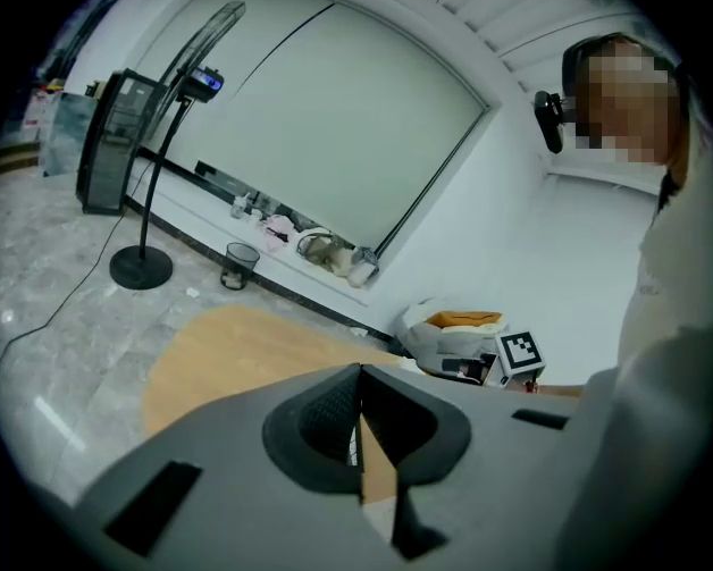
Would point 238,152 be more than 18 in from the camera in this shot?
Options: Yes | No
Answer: Yes
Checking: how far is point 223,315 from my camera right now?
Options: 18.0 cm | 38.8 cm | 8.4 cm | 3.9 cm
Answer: 38.8 cm
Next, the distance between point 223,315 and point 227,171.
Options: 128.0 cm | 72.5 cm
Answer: 128.0 cm
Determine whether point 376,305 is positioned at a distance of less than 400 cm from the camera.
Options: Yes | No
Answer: Yes
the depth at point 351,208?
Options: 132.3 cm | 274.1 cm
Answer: 132.3 cm
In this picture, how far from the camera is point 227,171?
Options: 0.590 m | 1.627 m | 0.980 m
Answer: 0.980 m
